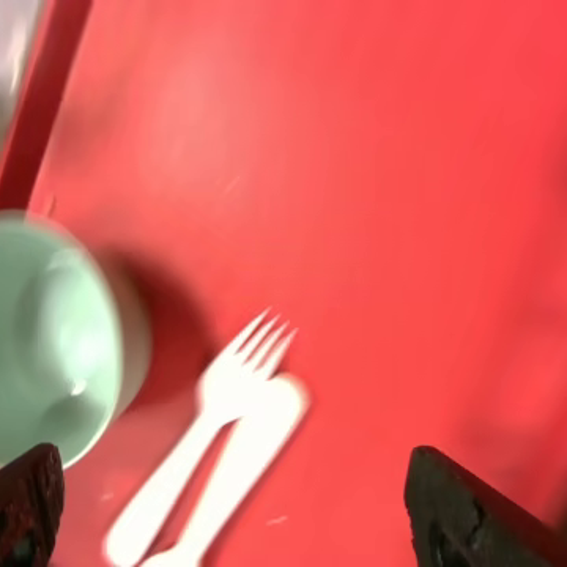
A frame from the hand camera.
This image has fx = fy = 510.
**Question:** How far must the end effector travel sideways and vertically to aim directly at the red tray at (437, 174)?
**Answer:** Right by 0.081 m; up by 0.025 m.

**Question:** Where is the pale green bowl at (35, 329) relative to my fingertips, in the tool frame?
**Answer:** Left by 0.112 m; down by 0.071 m; forward by 0.174 m.

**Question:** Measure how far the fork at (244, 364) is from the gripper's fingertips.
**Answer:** 0.145 m.

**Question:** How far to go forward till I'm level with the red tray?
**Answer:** 0.134 m.

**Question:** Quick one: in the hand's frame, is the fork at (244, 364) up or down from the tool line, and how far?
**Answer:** Down by 0.064 m.

